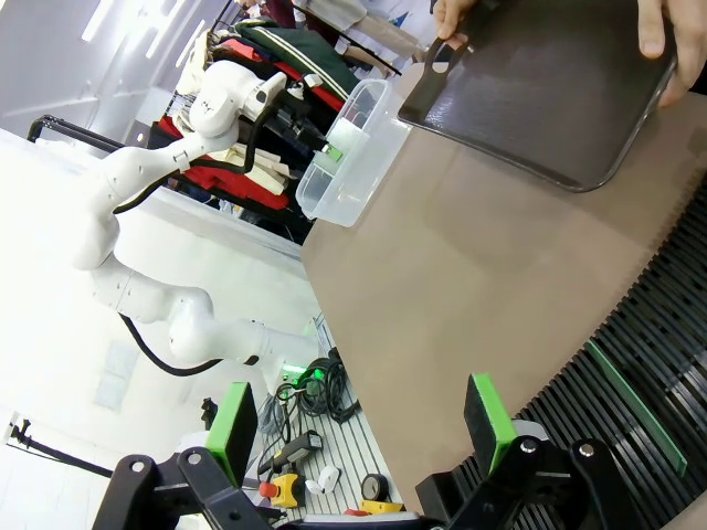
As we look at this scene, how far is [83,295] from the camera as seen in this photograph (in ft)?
5.681

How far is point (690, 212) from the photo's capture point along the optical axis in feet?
0.853

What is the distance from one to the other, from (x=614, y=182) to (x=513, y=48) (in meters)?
0.267

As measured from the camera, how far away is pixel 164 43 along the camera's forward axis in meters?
4.418

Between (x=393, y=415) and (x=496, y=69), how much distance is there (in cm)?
52.0

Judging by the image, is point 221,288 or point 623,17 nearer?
point 623,17

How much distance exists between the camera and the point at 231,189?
2.139 metres

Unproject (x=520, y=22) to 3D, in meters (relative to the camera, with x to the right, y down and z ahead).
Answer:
(0.242, -0.373, 0.479)

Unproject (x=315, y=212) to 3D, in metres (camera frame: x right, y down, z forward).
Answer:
(-0.084, -0.121, 0.788)

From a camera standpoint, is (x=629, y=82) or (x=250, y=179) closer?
(x=629, y=82)

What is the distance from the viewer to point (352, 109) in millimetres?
863

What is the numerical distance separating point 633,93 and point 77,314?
2323 mm

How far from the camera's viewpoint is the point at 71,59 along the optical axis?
7.398 ft

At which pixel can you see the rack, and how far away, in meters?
[674,297], 0.257 meters

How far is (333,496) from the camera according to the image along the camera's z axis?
30.29 inches

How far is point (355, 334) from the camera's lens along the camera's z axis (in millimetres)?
691

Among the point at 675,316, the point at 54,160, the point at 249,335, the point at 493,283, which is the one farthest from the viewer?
the point at 54,160

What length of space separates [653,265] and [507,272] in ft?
0.613
